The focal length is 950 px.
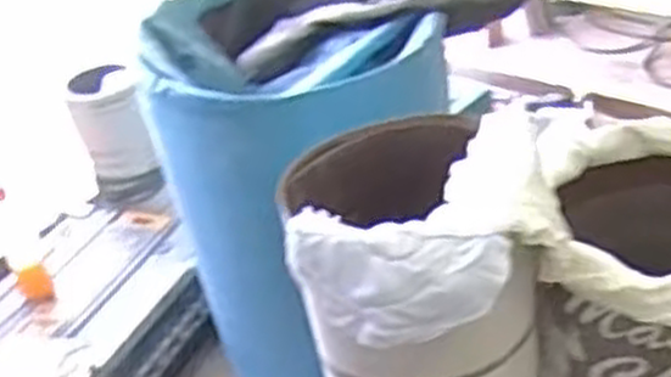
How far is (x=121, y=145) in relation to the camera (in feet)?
4.978

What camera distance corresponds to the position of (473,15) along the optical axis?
1.072m

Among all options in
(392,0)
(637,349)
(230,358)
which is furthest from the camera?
(230,358)

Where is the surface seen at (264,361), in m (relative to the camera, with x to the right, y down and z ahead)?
(-0.090, 0.224, 1.235)

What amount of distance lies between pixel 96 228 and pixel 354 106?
58.6cm

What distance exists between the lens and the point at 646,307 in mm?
799

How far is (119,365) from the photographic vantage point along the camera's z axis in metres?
1.240

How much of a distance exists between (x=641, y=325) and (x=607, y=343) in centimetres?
5.0

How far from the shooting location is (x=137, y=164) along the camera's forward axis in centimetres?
152.7

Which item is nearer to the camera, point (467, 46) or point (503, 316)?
point (503, 316)

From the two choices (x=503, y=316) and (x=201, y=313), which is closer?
(x=503, y=316)

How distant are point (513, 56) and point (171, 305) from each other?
1564 millimetres

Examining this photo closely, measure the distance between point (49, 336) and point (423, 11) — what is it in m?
0.664

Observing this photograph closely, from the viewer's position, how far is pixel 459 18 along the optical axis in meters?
1.068

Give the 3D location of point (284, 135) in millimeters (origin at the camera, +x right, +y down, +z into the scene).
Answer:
(-54, -56, 1043)

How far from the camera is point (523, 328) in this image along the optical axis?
86.4 cm

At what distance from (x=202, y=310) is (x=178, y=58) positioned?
39.0cm

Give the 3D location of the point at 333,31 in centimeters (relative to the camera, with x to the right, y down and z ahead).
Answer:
(-0.1, -18.5, 114.5)

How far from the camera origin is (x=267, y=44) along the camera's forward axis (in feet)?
3.775

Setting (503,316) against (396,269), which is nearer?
(396,269)

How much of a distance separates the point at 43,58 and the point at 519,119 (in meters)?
1.395

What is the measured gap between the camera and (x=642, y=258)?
1.247 meters

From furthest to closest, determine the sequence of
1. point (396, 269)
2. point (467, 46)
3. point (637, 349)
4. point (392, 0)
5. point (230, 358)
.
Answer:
1. point (467, 46)
2. point (230, 358)
3. point (392, 0)
4. point (637, 349)
5. point (396, 269)
